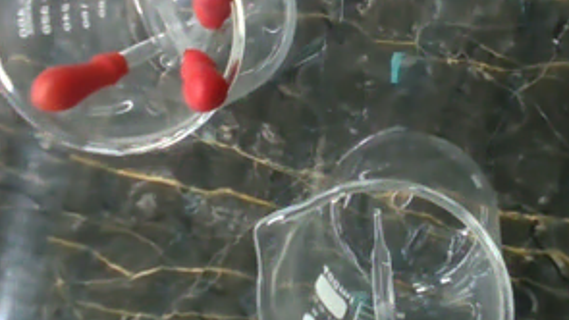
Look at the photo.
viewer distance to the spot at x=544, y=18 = 355 mm.
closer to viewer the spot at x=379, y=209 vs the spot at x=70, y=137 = The spot at x=70, y=137.
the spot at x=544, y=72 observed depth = 360 mm.
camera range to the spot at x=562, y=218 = 371 mm.
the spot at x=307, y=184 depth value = 393 mm.
